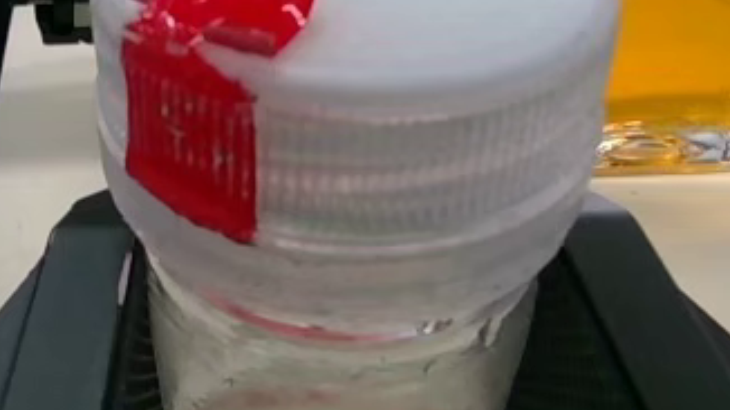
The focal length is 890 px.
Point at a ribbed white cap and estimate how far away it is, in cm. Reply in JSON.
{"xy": [428, 115], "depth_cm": 5.3}
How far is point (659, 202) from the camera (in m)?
0.353
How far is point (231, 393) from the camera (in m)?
0.071
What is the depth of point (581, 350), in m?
0.067
